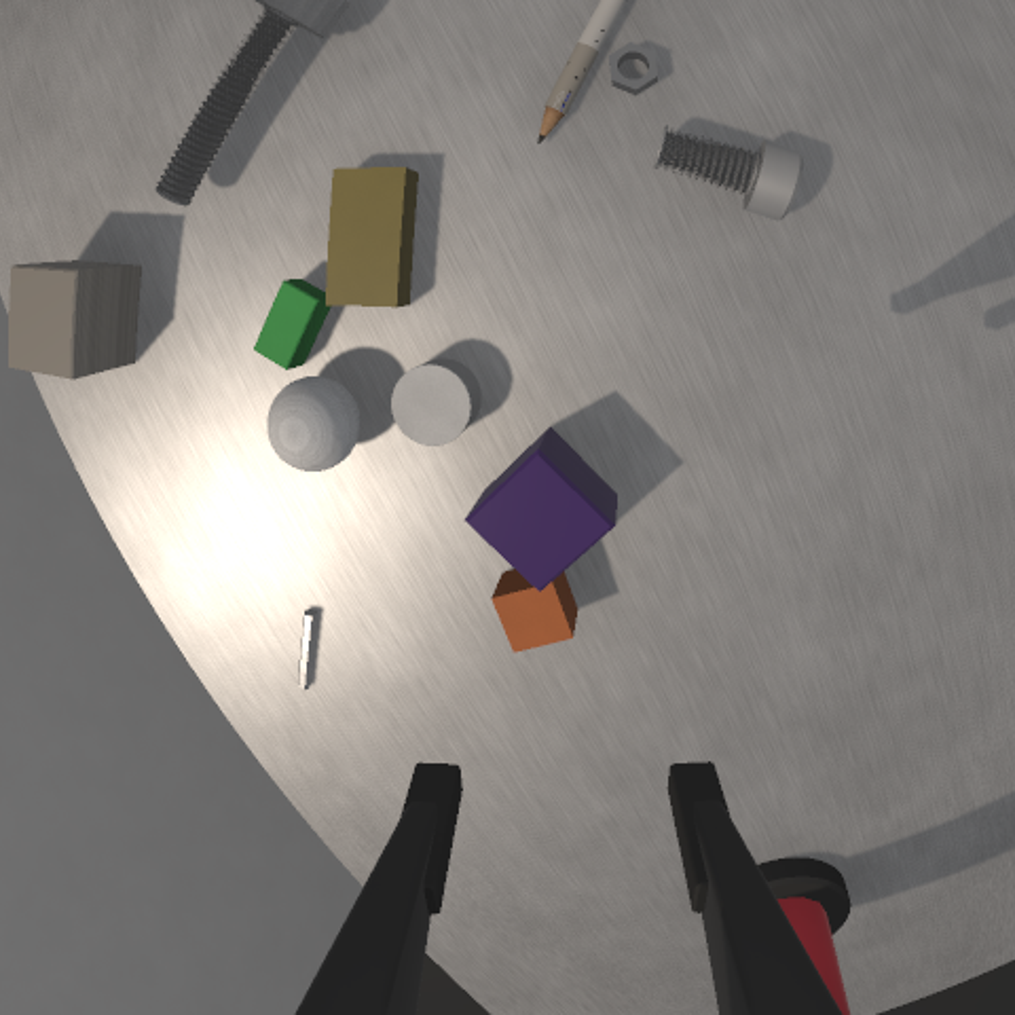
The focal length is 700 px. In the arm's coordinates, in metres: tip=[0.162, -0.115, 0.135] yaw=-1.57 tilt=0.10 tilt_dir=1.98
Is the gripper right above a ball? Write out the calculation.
Ball: pixel (314, 423)
Going straight down, the gripper lands at: (605, 477)
Error right in the image ≈ -0.120 m
Error up in the image ≈ 0.032 m
Image right, in the arm's axes = (cos(yaw), sin(yaw)) = (cos(-1.57), sin(-1.57)) = (0.001, -1.000)
Image up, in the arm's axes = (-sin(yaw), cos(yaw)) = (1.000, 0.001)
Move = error right * image right + error up * image up = -0.120 * (0.001, -1.000) + 0.032 * (1.000, 0.001) = (0.032, 0.120) m
Goal = tip + move = (0.162, -0.115) + (0.032, 0.120) = (0.194, 0.005) m
Distance to move = sqrt(0.032^2 + 0.120^2) = 0.124 m
Lined up (within 0.02 m)? 0.124 >= 0.02, so no
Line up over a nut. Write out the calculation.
Nut: pixel (633, 53)
Going straight down, the gripper lands at: (605, 477)
Error right in the image ≈ 0.009 m
Error up in the image ≈ 0.188 m
Image right, in the arm's axes = (cos(yaw), sin(yaw)) = (cos(-1.57), sin(-1.57)) = (0.001, -1.000)
Image up, in the arm's axes = (-sin(yaw), cos(yaw)) = (1.000, 0.001)
Move = error right * image right + error up * image up = 0.009 * (0.001, -1.000) + 0.188 * (1.000, 0.001) = (0.188, -0.009) m
Goal = tip + move = (0.162, -0.115) + (0.188, -0.009) = (0.350, -0.124) m
Distance to move = sqrt(0.188^2 + (-0.009)^2) = 0.188 m
Lined up to begin with (within 0.02 m)? 0.188 >= 0.02, so no
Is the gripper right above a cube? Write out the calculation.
Cube: pixel (544, 510)
Going straight down, the gripper lands at: (605, 477)
Error right in the image ≈ -0.023 m
Error up in the image ≈ -0.002 m
Image right, in the arm's axes = (cos(yaw), sin(yaw)) = (cos(-1.57), sin(-1.57)) = (0.001, -1.000)
Image up, in the arm's axes = (-sin(yaw), cos(yaw)) = (1.000, 0.001)
Move = error right * image right + error up * image up = -0.023 * (0.001, -1.000) + (-0.002) * (1.000, 0.001) = (-0.002, 0.023) m
Goal = tip + move = (0.162, -0.115) + (-0.002, 0.023) = (0.160, -0.092) m
Distance to move = sqrt((-0.002)^2 + 0.023^2) = 0.023 m
Lined up (within 0.02 m)? 0.023 >= 0.02, so no
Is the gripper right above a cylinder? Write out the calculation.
Cylinder: pixel (436, 402)
Going straight down, the gripper lands at: (605, 477)
Error right in the image ≈ -0.071 m
Error up in the image ≈ 0.037 m
Image right, in the arm's axes = (cos(yaw), sin(yaw)) = (cos(-1.57), sin(-1.57)) = (0.001, -1.000)
Image up, in the arm's axes = (-sin(yaw), cos(yaw)) = (1.000, 0.001)
Move = error right * image right + error up * image up = -0.071 * (0.001, -1.000) + 0.037 * (1.000, 0.001) = (0.037, 0.071) m
Goal = tip + move = (0.162, -0.115) + (0.037, 0.071) = (0.199, -0.044) m
Distance to move = sqrt(0.037^2 + 0.071^2) = 0.080 m
Lined up (within 0.02 m)? 0.080 >= 0.02, so no
